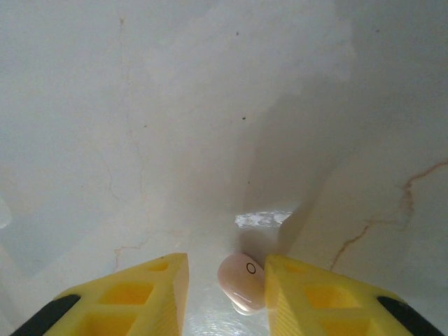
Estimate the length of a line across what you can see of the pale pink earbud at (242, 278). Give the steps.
True size ≈ 2.0 cm
Endpoints: (228, 257), (261, 308)
Size in pixels = sqrt((261 - 228)^2 + (308 - 257)^2) = 61 px
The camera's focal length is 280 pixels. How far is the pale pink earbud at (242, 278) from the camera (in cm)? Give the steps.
Distance from the camera = focal length * true size / size in pixels = 280 * 2.0 / 61 = 9.2 cm
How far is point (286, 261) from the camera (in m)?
0.08
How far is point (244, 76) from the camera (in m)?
0.07
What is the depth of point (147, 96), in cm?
9.2
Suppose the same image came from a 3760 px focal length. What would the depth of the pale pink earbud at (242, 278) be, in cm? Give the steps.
Distance from the camera = focal length * true size / size in pixels = 3760 * 2.0 / 61 = 123.3 cm
